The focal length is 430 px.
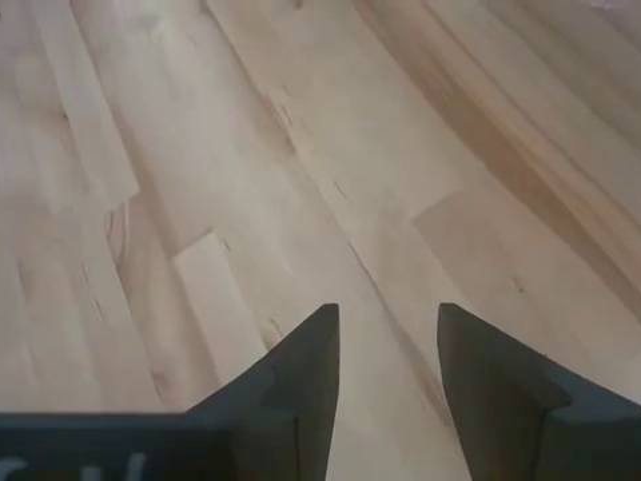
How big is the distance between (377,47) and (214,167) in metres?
0.18

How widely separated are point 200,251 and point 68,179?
17.7 centimetres

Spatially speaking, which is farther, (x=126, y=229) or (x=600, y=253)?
(x=126, y=229)

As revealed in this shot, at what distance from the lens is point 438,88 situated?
34.4 cm

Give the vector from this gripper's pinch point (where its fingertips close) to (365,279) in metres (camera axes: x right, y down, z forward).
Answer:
(0.015, 0.009, 0.205)

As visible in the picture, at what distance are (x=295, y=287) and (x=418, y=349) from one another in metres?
0.10

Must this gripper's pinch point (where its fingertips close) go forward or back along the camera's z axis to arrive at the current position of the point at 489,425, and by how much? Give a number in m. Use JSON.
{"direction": "back", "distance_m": 0.030}

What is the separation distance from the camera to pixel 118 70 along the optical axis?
0.47 metres

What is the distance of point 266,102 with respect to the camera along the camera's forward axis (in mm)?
393

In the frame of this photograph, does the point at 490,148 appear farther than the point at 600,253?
Yes

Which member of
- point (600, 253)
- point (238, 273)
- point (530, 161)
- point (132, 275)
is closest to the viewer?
point (600, 253)

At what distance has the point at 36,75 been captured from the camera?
1.658ft

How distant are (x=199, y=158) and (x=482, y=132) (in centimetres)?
24.2

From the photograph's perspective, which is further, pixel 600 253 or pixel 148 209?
pixel 148 209

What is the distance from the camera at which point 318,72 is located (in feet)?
1.26

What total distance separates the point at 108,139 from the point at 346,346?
314 millimetres

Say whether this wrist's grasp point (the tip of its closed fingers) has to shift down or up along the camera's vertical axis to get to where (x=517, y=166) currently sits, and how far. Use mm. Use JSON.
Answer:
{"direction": "up", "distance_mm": 73}

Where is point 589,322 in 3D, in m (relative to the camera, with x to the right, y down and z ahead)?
(0.171, 0.052, 0.263)

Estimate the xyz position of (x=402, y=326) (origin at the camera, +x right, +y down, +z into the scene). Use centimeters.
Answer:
(5.7, 5.9, 29.5)

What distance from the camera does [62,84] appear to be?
1.597 feet

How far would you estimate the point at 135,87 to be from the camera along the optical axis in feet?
1.48

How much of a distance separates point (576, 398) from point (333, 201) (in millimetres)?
288

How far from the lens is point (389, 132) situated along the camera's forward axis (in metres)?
0.34

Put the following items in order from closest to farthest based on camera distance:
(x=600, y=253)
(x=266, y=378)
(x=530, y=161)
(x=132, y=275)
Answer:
(x=266, y=378) → (x=600, y=253) → (x=530, y=161) → (x=132, y=275)

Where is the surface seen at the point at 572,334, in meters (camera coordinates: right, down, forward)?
(0.161, 0.060, 0.264)

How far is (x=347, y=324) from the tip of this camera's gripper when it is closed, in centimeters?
20.3

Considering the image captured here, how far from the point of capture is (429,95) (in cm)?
34.4
